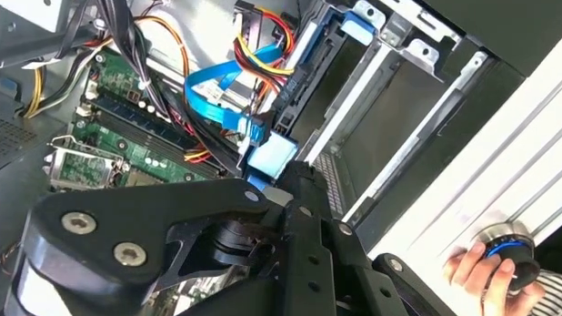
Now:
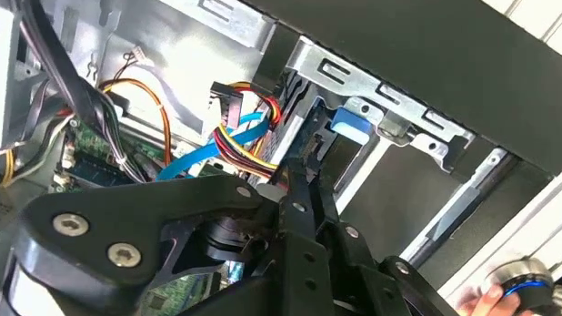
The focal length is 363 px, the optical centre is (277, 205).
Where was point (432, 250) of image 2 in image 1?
[422, 149]
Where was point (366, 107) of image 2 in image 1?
[371, 11]
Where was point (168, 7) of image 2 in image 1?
out of view
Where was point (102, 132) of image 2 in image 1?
[131, 55]
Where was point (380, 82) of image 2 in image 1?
out of view
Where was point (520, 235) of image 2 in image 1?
[505, 197]
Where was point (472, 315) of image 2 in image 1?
[457, 269]
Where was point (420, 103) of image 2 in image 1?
[417, 1]
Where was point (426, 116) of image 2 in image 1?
[421, 15]
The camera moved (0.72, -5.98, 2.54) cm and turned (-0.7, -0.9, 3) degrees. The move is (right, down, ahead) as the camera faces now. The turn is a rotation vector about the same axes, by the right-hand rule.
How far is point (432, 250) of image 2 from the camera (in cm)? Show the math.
Same point in image 1: (422, 149)
Lens distortion: small
Corrected for the turn = (422, 149) rotated by (0.7, 0.9, -3) degrees = (426, 136)
Disparity in y = 136 - 250 = -114 px
Pixels from centre = 136 - 205 = -69 px
Depth = (focal length · move down - pixels from centre · move ahead) / disparity = (363 · (-5.98) - (-69) · 2.54) / (-114) = (-2170.74 - (-175.26)) / (-114) = -1995.48 / (-114) = 17.5 cm
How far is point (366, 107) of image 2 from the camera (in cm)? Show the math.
Same point in image 1: (371, 11)
Lens distortion: small
Corrected for the turn = (371, 11) rotated by (0.7, 0.9, -3) degrees = (367, 0)
Disparity in y = 0 - 107 = -107 px
Pixels from centre = 0 - 205 = -205 px
Depth = (focal length · move down - pixels from centre · move ahead) / disparity = (363 · (-5.98) - (-205) · 2.54) / (-107) = (-2170.74 - (-520.7)) / (-107) = -1650.04 / (-107) = 15.4 cm
